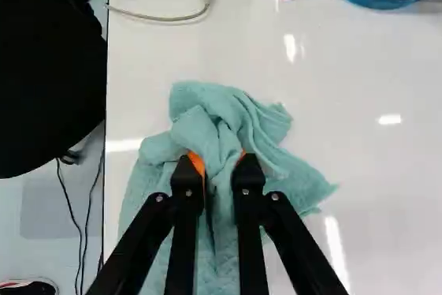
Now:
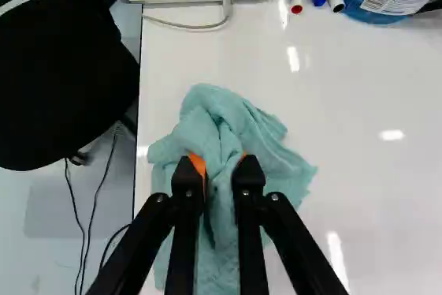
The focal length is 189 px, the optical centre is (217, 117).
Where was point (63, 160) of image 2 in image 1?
[53, 160]
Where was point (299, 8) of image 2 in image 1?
out of view
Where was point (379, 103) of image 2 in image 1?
[383, 104]
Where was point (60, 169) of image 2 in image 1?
[52, 169]
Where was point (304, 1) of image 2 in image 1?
out of view
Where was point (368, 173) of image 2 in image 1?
[370, 188]
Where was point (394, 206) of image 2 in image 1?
[398, 224]
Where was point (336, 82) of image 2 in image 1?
[334, 80]
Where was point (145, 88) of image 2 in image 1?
[112, 95]
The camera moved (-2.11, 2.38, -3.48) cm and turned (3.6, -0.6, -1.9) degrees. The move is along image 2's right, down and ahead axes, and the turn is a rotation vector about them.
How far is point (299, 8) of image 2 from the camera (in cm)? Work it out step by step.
In image 1: out of view, so can't triangulate
Estimated depth: about 29.3 cm
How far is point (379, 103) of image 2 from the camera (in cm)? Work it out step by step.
In image 1: (383, 104)
Lens distortion: small
Corrected for the turn = (383, 104) rotated by (-3.6, 0.6, 1.9) degrees = (386, 121)
Parallax in y = 121 - 103 = 18 px
Pixels from centre = 121 - 117 = 4 px
Depth = (focal length * move down - pixels from centre * move ahead) / parallax = (189 * 2.38 - 4 * (-3.48)) / 18 = (449.82 - (-13.92)) / 18 = 463.74 / 18 = 25.8 cm
